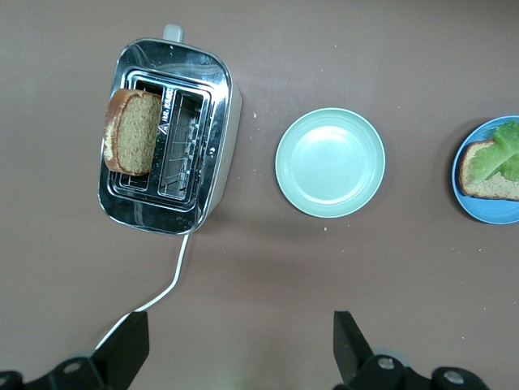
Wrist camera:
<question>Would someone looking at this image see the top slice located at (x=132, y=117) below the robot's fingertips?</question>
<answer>no</answer>
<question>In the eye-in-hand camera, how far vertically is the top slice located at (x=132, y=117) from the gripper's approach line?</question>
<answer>14.0 centimetres up</answer>
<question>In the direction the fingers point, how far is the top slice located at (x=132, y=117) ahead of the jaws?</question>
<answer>about 22.0 centimetres</answer>
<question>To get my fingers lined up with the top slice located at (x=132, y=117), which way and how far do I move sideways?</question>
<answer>14.4 centimetres to the left</answer>
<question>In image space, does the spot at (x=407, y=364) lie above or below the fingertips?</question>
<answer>below</answer>
